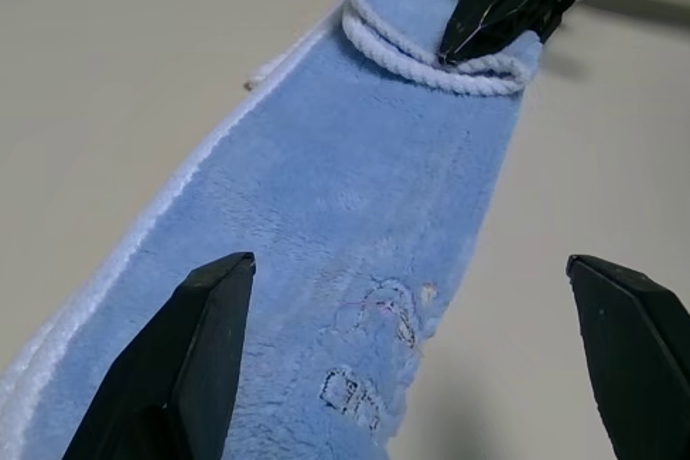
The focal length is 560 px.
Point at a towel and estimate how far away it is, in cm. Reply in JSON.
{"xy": [351, 171], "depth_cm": 22.1}
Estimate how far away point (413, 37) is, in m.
0.28
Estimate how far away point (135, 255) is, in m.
0.18
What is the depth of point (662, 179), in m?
0.25
